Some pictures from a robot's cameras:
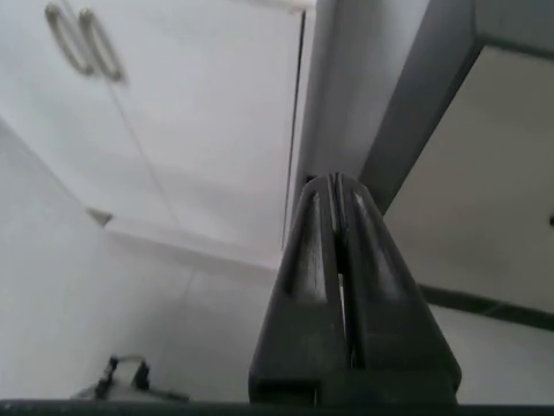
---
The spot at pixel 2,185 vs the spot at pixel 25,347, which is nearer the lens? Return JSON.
{"estimate": "spot at pixel 25,347"}
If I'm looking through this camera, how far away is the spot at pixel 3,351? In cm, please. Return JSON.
{"estimate_cm": 106.7}
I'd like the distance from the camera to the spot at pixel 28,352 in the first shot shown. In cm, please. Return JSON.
{"estimate_cm": 106.6}
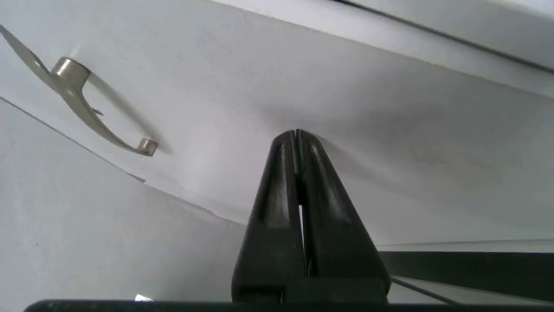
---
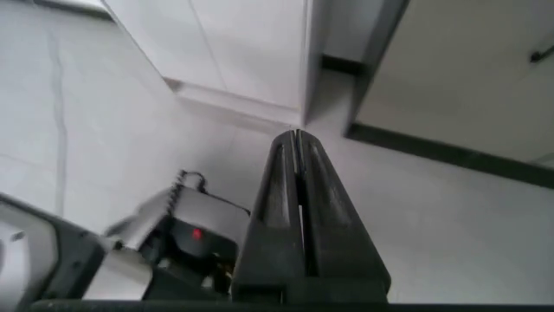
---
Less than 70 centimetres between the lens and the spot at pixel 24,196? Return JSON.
{"estimate": false}
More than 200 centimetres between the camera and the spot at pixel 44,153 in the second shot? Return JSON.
{"estimate": false}
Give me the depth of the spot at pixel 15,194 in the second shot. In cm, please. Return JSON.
{"estimate_cm": 85.9}
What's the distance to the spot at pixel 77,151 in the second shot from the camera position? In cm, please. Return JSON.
{"estimate_cm": 90.7}
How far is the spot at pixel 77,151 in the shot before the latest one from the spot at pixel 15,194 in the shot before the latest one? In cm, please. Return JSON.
{"estimate_cm": 21.1}
